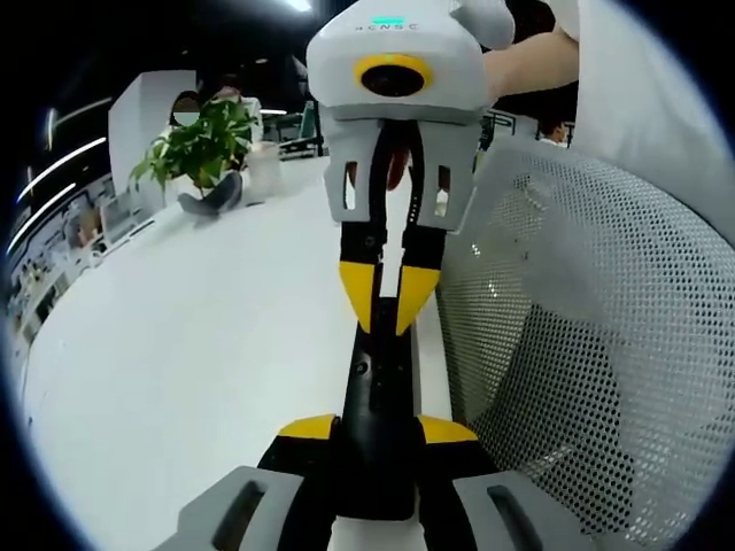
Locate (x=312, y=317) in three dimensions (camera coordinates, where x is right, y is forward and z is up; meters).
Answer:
(-0.056, 0.194, -0.016)

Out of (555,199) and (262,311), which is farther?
(262,311)

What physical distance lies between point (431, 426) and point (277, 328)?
144 millimetres

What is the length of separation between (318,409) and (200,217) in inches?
23.84

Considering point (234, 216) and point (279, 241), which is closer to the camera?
point (279, 241)

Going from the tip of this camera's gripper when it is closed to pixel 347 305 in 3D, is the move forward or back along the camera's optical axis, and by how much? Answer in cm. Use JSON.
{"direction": "forward", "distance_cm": 8.0}

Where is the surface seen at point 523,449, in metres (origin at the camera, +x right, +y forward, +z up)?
(0.088, 0.111, -0.095)

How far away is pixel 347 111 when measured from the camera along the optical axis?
0.089 meters

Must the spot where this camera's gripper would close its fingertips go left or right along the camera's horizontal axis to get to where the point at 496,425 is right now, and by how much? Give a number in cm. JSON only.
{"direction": "right", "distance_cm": 8.1}

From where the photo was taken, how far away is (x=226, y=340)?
0.561 feet

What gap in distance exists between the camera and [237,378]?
0.144 m

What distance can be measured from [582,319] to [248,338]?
0.802 ft

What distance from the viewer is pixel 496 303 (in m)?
0.185

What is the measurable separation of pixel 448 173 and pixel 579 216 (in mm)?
111

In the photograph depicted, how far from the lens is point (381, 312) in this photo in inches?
6.21

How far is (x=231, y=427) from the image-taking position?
0.114m

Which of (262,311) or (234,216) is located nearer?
(262,311)

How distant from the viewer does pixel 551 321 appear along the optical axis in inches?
5.45

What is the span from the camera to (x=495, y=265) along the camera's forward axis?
0.198 metres

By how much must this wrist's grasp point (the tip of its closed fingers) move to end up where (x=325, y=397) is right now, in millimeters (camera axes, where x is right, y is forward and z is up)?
(-32, 14, -11)

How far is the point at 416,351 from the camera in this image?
16.6 cm

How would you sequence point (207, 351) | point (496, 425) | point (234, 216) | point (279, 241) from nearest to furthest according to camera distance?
point (496, 425)
point (207, 351)
point (279, 241)
point (234, 216)

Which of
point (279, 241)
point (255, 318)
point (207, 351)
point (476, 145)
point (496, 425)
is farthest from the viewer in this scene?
point (279, 241)

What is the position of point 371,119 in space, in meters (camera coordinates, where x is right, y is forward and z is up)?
(-0.005, 0.099, 0.090)

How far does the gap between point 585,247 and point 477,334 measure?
112 millimetres

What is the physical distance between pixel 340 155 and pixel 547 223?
16.0 centimetres

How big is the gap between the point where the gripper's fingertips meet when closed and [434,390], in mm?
40
